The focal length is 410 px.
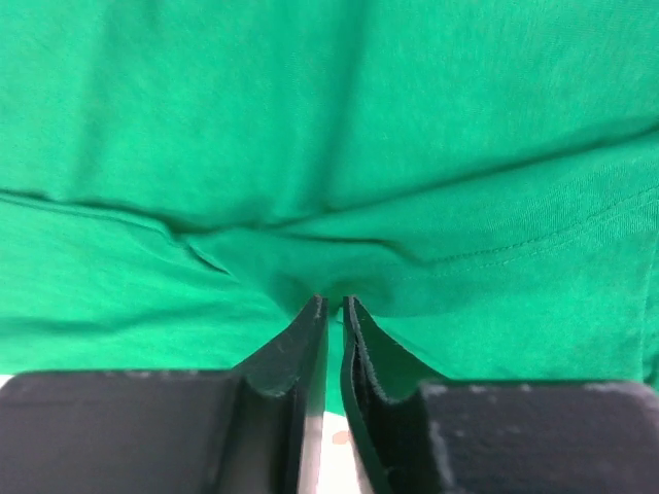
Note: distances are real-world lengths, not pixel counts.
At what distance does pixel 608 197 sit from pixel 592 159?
0.65 inches

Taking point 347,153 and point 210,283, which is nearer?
point 347,153

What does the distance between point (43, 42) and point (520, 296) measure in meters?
0.20

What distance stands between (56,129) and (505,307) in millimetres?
195

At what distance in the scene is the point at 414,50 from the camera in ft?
0.43

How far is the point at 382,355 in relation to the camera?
0.09 m

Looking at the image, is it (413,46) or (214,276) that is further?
(214,276)

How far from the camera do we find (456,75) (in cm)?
13.4

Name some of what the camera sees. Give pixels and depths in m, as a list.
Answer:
- green cloth (330, 124): 0.146 m

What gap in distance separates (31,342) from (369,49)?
21.9 cm

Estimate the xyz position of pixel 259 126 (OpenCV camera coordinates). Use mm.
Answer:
(-29, -47, 149)

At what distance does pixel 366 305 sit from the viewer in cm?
17.4

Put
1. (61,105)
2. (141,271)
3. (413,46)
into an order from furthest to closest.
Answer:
(141,271) > (61,105) > (413,46)

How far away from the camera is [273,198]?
0.528 feet

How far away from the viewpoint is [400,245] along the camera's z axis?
163 millimetres

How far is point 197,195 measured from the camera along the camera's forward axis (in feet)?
0.54

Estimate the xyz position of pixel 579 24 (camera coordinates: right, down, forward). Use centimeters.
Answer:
(7.5, -7.1, 12.4)

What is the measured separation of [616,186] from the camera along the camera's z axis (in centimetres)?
14.4
